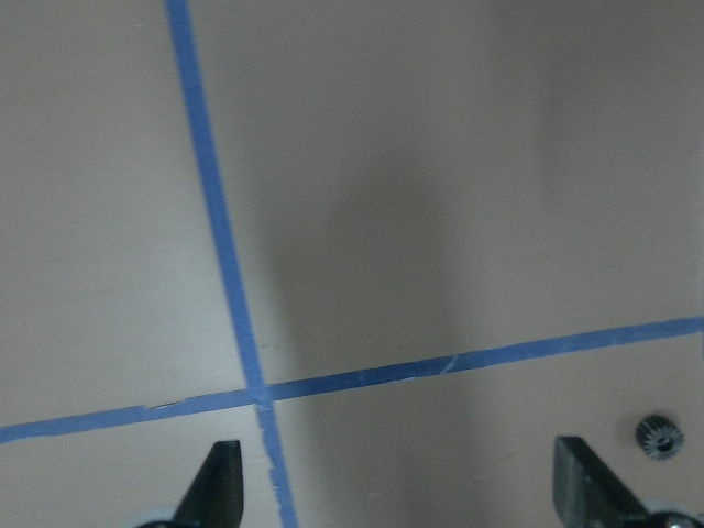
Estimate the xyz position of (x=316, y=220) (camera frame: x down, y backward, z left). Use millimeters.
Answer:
(-23, -257, 20)

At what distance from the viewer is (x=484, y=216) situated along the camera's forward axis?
25.6cm

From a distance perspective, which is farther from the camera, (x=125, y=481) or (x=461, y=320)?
(x=125, y=481)

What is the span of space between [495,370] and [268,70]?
0.192m

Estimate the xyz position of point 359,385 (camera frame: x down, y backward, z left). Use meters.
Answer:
(0.066, -0.280, -0.002)

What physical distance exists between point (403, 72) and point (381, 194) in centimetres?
5.8

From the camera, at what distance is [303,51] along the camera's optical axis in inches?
9.35

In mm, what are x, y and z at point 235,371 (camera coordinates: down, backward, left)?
(57, -278, 65)

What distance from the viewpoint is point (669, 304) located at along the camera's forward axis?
10.51 inches

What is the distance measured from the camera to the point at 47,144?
9.78 inches

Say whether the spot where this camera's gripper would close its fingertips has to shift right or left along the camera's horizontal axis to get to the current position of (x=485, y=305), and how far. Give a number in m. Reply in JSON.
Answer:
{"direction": "right", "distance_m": 0.056}

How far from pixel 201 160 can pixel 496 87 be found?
146mm

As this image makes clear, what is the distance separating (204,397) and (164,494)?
2.69 inches

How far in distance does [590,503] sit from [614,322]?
17.0 cm

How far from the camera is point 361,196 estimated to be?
0.254 metres

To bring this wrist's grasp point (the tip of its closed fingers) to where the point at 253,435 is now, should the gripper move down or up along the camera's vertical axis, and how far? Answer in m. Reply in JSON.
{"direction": "down", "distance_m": 0.038}

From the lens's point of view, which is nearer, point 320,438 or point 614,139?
point 614,139

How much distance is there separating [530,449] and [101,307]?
0.248 m

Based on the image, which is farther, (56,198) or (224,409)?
(224,409)

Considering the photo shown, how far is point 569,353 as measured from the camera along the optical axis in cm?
27.4

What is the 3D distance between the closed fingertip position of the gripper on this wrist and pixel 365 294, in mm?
115

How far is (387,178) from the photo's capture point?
0.252 metres

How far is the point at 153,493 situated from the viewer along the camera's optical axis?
0.297 metres

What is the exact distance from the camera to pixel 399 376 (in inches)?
10.95

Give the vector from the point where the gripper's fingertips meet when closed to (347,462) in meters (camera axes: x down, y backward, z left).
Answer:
(0.055, -0.131, 0.017)
